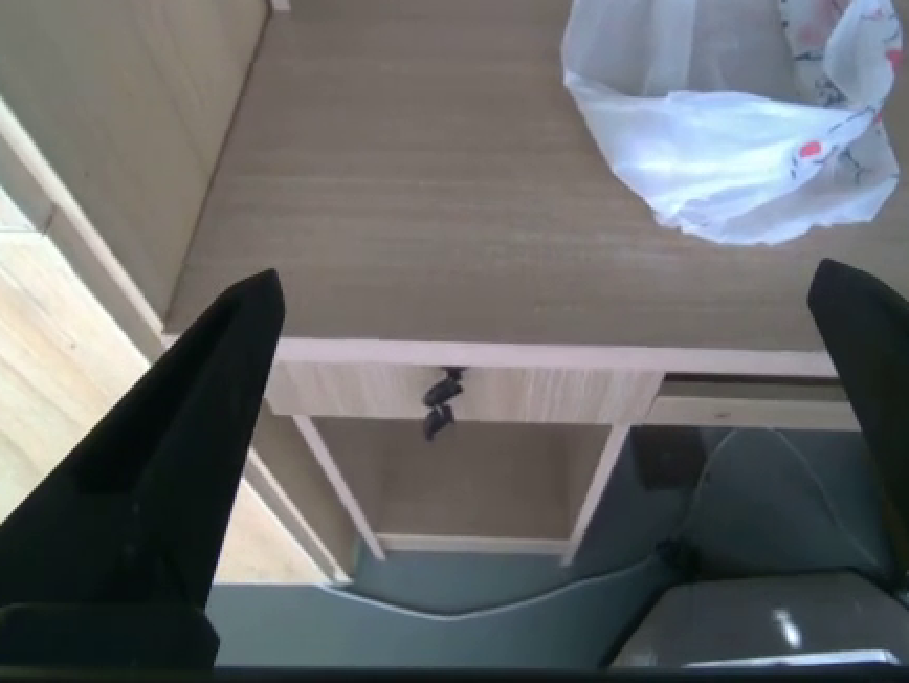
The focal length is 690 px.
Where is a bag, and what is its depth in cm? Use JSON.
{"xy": [734, 36], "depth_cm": 56.8}
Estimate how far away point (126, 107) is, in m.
0.370
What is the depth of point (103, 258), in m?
0.359
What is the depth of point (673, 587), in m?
1.019
